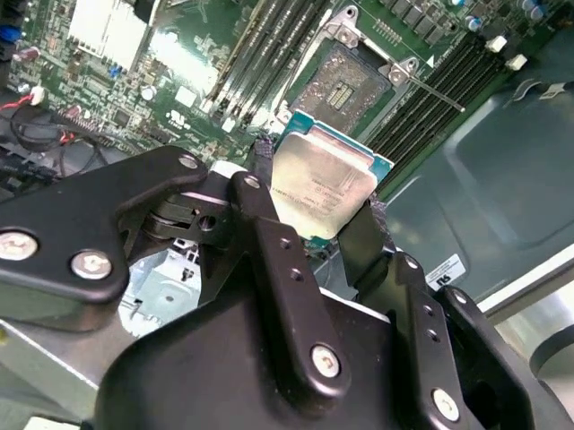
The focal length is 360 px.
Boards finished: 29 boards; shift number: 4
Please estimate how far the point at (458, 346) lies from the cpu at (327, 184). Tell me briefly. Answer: The distance is about 73 mm.
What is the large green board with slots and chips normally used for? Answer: Connecting a computer's parts
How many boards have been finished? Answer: 29 boards have been finished.
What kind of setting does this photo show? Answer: Inside an opened computer case
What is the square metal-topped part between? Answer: The gripper's fingers
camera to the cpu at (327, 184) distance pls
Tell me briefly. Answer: The camera is 144 mm from the cpu at (327, 184).
